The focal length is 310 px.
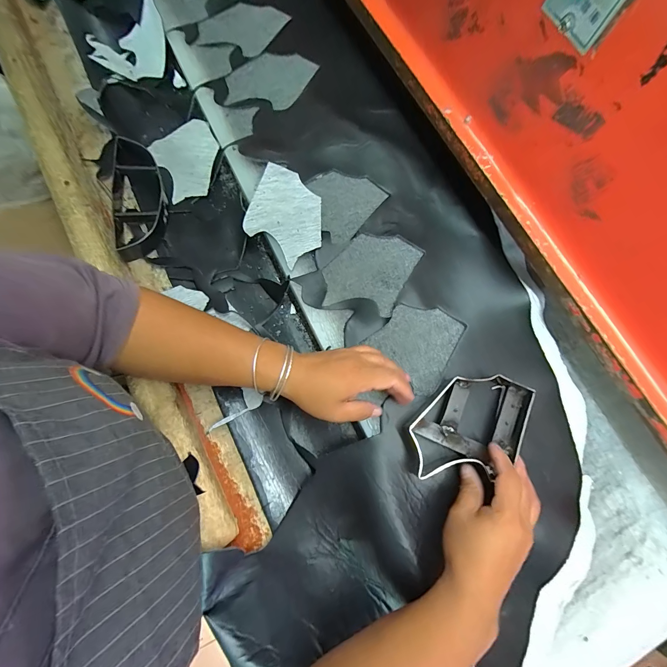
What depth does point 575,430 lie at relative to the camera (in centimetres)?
38.5

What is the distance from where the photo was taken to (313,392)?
1.079 feet

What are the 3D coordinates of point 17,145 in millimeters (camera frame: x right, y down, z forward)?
(-1176, -701, 1169)

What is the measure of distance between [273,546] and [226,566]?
5.1 centimetres

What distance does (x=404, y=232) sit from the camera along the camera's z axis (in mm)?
437

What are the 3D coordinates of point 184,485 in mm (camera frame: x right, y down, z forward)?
(-126, 128, 264)

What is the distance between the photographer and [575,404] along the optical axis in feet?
1.286

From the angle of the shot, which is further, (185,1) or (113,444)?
(185,1)

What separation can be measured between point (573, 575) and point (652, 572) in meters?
0.102

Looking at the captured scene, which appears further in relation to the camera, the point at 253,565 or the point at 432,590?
the point at 253,565

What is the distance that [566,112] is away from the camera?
0.965 feet

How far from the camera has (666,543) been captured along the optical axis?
0.361 metres

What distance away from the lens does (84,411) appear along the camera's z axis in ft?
0.655

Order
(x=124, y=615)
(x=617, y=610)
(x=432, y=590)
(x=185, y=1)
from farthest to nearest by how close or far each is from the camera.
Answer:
(x=185, y=1)
(x=617, y=610)
(x=432, y=590)
(x=124, y=615)

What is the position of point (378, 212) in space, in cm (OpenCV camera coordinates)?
(6.4, -17.0, 44.2)

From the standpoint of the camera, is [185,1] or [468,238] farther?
[185,1]

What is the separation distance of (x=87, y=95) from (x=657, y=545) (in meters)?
0.939

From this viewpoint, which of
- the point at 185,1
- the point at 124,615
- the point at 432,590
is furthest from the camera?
the point at 185,1

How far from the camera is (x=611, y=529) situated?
36.4cm

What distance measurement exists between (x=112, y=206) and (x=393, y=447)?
503 mm

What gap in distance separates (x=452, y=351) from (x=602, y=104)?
269mm

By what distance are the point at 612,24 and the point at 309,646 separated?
62.6cm

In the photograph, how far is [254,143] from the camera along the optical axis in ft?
1.487
